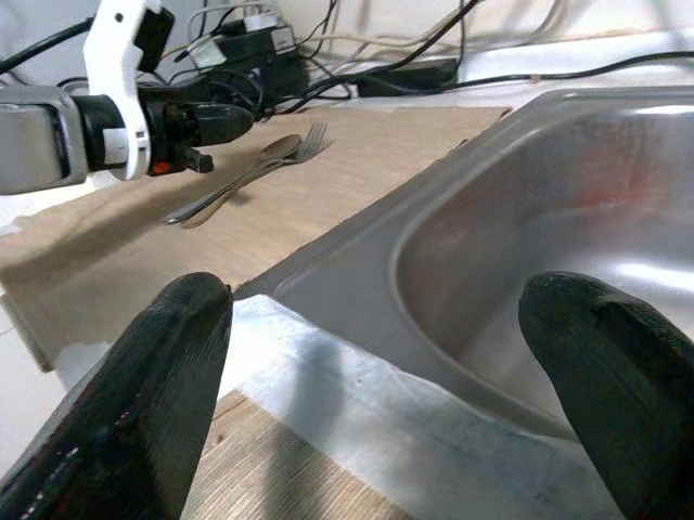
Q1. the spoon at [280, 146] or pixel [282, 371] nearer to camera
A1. pixel [282, 371]

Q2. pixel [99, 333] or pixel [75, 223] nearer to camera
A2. pixel [99, 333]

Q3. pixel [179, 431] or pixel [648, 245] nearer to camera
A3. pixel [179, 431]

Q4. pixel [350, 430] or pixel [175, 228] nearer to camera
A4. pixel [350, 430]

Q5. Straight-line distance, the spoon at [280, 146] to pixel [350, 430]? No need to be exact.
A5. 0.36m

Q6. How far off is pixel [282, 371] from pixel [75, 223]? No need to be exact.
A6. 0.33m

